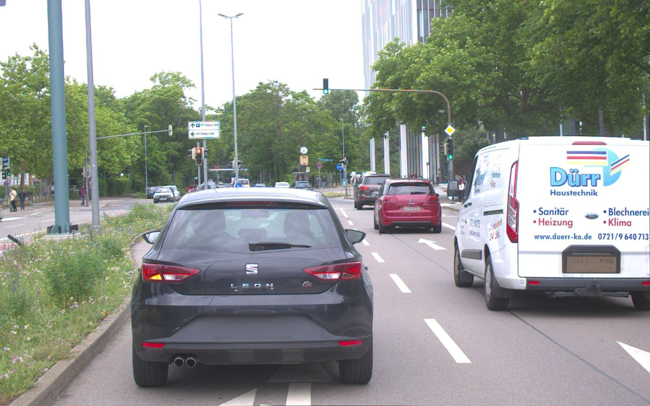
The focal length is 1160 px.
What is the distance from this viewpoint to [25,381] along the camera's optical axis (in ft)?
25.0

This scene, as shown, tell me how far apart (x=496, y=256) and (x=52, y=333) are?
17.4 ft

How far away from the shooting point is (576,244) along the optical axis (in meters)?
12.0

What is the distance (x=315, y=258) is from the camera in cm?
744

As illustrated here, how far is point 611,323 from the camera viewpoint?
12.4 metres

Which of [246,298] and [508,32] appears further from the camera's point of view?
[508,32]

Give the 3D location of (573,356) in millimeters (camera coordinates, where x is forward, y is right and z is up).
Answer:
(10136, 2194, -1368)

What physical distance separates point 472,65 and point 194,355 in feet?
182

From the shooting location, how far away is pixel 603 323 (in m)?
12.4

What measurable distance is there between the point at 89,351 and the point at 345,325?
317cm

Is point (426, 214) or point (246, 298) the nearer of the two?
point (246, 298)

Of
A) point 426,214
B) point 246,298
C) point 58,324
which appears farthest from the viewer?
point 426,214

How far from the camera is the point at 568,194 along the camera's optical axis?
12.0 metres

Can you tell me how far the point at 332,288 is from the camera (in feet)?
24.6

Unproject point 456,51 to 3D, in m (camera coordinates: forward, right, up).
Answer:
(62.29, 7.16, 7.86)

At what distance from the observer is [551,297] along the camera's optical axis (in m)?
12.0

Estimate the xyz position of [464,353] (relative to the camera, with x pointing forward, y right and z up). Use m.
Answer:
(10.35, 1.26, -1.37)

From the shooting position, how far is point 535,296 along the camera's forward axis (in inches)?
475

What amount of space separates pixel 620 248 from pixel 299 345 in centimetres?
574

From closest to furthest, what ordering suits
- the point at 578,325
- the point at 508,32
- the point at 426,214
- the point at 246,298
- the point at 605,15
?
the point at 246,298 → the point at 578,325 → the point at 426,214 → the point at 605,15 → the point at 508,32

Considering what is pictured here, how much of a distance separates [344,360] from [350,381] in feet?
2.33

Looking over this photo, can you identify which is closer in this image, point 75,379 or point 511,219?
point 75,379

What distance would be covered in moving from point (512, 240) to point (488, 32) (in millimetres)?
52000
